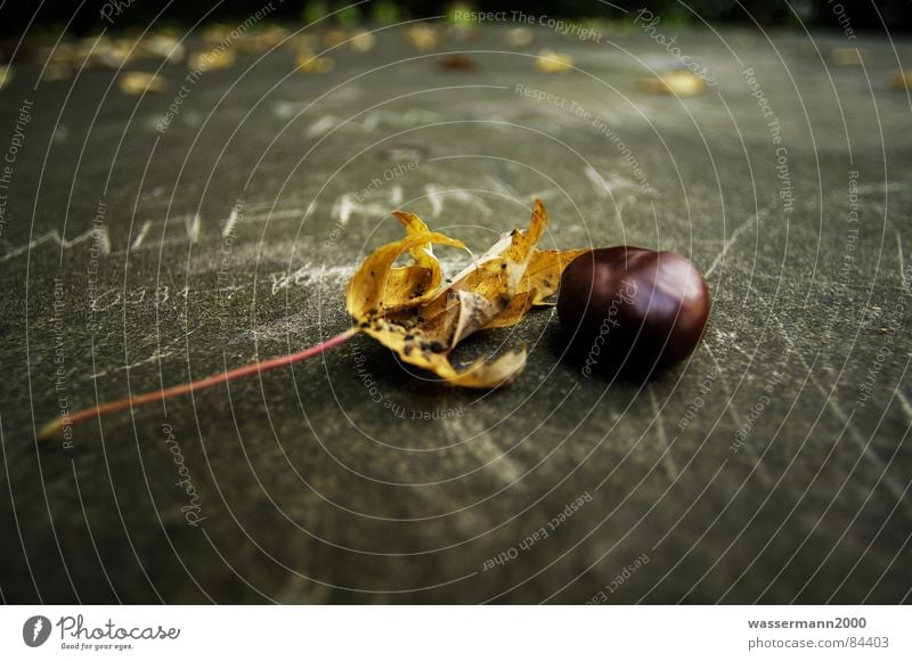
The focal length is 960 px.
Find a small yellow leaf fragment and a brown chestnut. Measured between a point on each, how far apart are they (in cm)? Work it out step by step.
Small yellow leaf fragment: pixel (456, 302), depth ~ 20.3 cm
Brown chestnut: pixel (632, 309), depth ~ 19.1 cm
Difference across the image ~ 3.5 cm
Depth difference = 20.3 - 19.1 = 1.2 cm
Straight-line distance = sqrt(difference across the image**2 + depth difference**2) = sqrt(3.5**2 + 1.2**2) = 3.7 cm
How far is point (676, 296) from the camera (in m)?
0.191
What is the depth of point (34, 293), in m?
0.248
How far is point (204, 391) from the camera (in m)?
0.198
